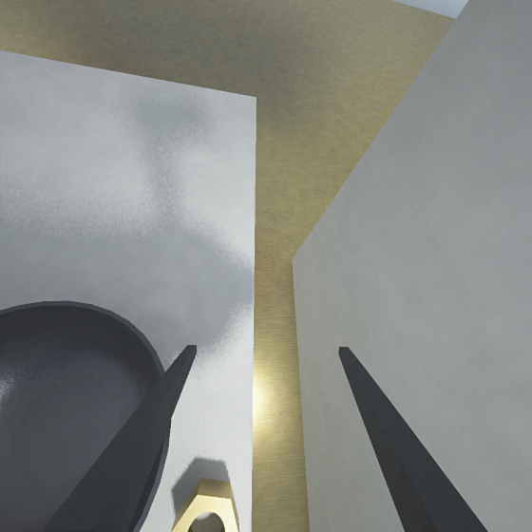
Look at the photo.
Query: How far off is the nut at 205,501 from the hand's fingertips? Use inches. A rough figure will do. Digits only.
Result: 4
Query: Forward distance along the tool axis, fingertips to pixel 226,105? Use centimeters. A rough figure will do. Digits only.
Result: 28
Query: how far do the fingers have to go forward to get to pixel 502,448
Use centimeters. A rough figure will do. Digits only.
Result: 3
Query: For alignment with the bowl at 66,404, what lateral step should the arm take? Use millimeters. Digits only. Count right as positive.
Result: -151
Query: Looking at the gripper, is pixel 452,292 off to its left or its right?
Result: right
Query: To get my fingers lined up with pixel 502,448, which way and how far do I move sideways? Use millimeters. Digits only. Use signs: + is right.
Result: +235
